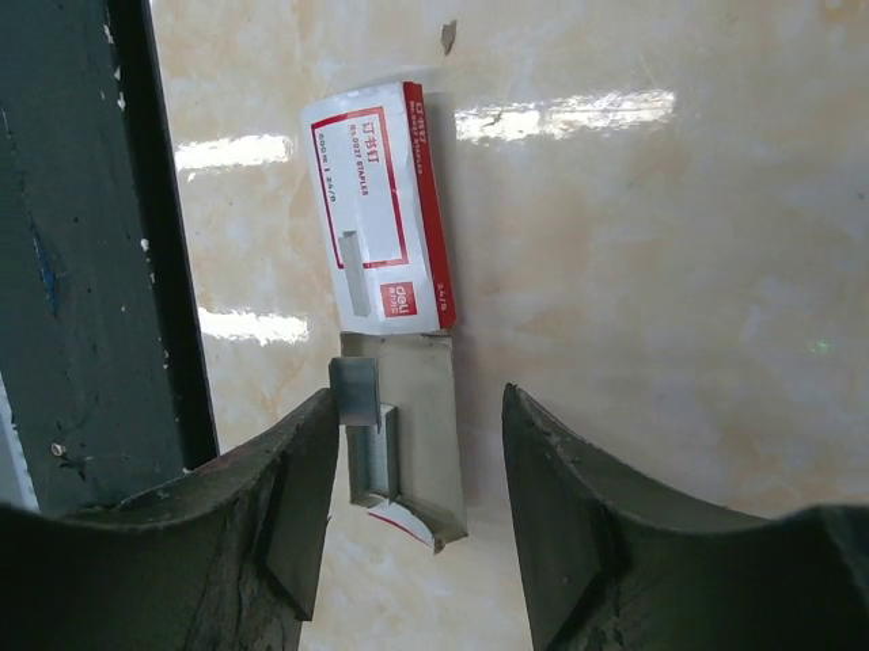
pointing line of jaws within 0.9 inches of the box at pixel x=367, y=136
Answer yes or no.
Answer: no
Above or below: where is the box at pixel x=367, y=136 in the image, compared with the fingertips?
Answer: In the image, the box at pixel x=367, y=136 is above the fingertips.
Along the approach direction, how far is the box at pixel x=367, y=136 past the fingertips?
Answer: 5.2 centimeters along the approach axis.
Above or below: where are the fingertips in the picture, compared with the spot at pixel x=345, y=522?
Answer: The fingertips appear above the spot at pixel x=345, y=522 in the picture.
